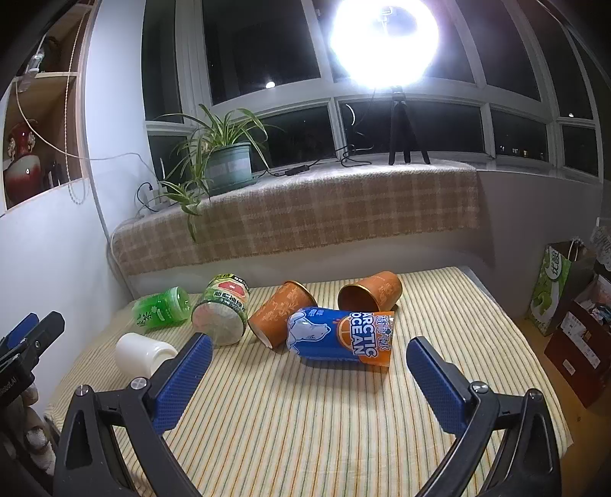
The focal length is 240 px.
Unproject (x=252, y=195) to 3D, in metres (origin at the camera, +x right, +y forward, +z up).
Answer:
(-0.105, 0.431, 0.136)

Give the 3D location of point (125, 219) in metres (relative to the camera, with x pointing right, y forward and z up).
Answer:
(-0.578, 0.574, 0.147)

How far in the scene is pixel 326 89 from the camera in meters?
0.904

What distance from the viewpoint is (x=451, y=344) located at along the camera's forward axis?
0.830ft

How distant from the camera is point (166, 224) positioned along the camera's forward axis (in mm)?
470

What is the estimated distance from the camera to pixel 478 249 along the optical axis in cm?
43.3

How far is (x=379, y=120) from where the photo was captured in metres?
0.985

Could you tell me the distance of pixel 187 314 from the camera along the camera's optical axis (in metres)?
0.413

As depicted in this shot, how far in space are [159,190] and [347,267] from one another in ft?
2.194

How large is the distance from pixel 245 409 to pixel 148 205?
0.724m

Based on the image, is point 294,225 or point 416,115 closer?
point 294,225

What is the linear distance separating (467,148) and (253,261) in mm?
1297

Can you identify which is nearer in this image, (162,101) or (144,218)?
(144,218)

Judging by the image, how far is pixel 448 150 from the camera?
999 mm

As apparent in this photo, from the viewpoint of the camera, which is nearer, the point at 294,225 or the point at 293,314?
the point at 293,314

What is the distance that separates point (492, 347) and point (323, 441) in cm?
24.0

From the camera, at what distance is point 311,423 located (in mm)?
205

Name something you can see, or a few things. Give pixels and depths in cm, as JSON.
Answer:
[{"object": "orange cups", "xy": [281, 312], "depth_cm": 30.7}, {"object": "blue cup", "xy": [340, 337], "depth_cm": 24.7}]
